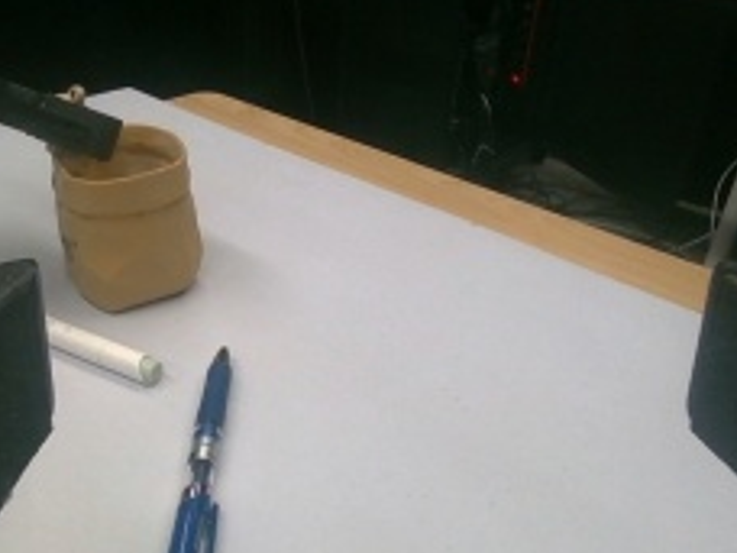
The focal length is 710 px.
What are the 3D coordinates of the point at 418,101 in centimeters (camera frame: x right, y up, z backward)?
(10.8, 39.3, -158.2)

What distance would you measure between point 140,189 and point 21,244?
135mm

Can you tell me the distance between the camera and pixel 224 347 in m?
0.331

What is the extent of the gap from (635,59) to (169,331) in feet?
5.534

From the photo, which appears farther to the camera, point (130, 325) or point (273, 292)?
point (273, 292)

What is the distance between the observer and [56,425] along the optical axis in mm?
289

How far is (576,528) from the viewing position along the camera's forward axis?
0.274 metres

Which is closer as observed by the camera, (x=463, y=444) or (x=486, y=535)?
(x=486, y=535)

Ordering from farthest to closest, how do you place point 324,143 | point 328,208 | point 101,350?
point 324,143, point 328,208, point 101,350

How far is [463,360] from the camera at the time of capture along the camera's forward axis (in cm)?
35.5

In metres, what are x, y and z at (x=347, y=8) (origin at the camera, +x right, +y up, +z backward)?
(-0.044, 0.536, -1.381)

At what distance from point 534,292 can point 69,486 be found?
10.58 inches

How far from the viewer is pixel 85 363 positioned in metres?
0.324

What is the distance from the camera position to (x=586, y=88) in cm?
190.3

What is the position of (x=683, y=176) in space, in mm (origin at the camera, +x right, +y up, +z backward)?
(735, 239, -1731)

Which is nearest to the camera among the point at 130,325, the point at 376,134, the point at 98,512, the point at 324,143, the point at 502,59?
the point at 98,512

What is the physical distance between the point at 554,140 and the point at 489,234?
5.505 ft

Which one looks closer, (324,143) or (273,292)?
(273,292)

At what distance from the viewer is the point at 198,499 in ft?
0.834

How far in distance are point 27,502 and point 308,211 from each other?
274mm

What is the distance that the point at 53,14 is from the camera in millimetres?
1068

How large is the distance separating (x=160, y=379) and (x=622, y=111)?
1.746m

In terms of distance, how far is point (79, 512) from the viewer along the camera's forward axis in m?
0.253
